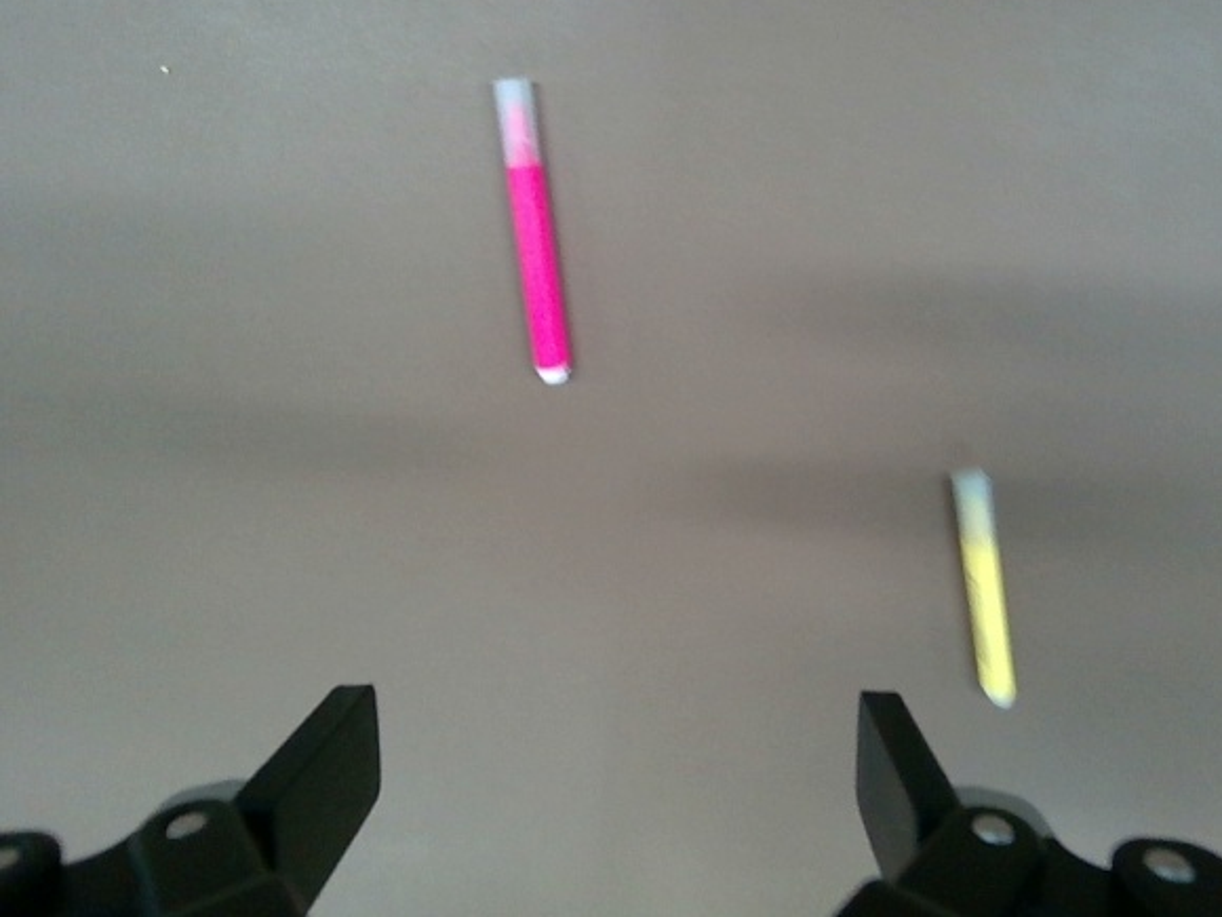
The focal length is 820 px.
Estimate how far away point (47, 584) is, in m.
0.425
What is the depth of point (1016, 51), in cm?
33.9
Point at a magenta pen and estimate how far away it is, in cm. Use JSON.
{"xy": [527, 180], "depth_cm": 35.3}
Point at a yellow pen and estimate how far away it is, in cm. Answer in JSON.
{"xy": [972, 485], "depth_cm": 39.9}
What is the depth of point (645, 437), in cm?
39.6
